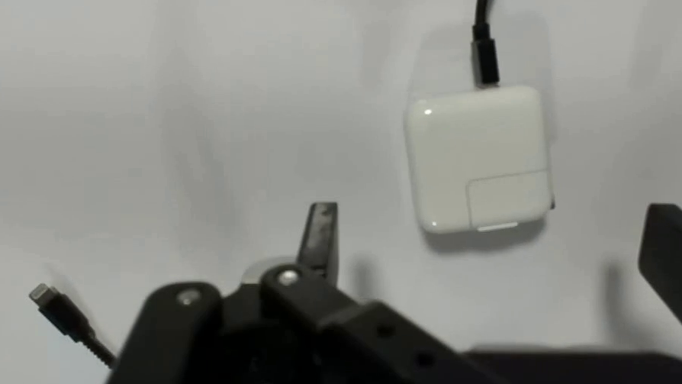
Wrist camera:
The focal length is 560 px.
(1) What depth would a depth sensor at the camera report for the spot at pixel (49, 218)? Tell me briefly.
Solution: 0.227 metres, roughly.
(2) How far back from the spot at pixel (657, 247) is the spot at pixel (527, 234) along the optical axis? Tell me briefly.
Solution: Roughly 0.065 metres farther from the camera.
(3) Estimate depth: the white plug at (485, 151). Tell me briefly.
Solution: About 0.184 metres from the camera.
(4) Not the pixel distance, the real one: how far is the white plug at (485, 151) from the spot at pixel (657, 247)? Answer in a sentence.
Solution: They're about 0.060 metres apart.
